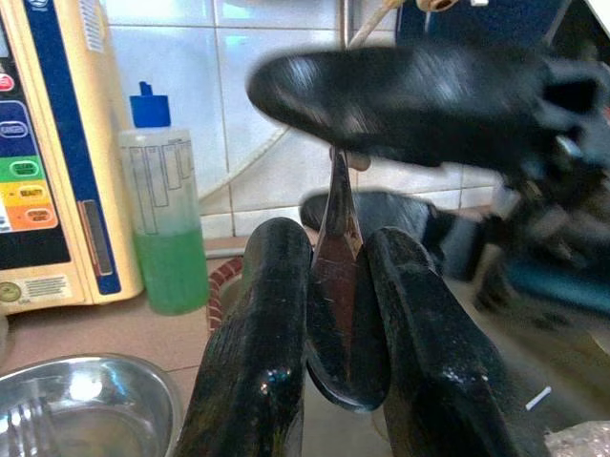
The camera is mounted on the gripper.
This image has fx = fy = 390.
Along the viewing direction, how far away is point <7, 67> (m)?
about 0.273 meters

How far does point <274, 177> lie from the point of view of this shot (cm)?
about 54.6 centimeters

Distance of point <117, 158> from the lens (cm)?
about 32.0 centimeters

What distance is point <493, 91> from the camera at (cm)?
about 7.7 centimeters

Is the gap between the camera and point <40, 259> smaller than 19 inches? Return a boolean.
true

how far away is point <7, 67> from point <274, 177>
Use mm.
about 324 millimeters

